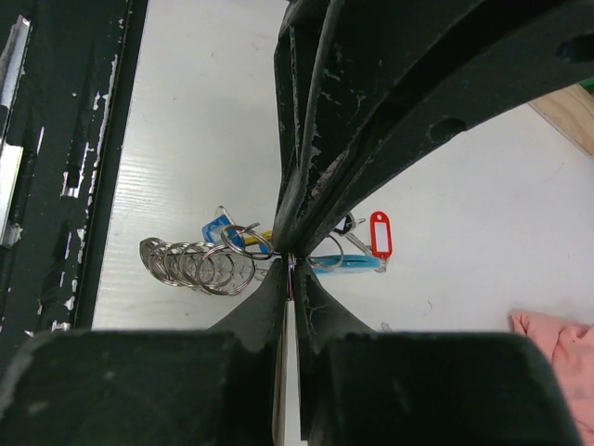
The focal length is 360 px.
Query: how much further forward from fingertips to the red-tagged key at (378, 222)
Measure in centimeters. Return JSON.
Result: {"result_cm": 14.7}
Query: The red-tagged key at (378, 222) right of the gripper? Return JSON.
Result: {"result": true}
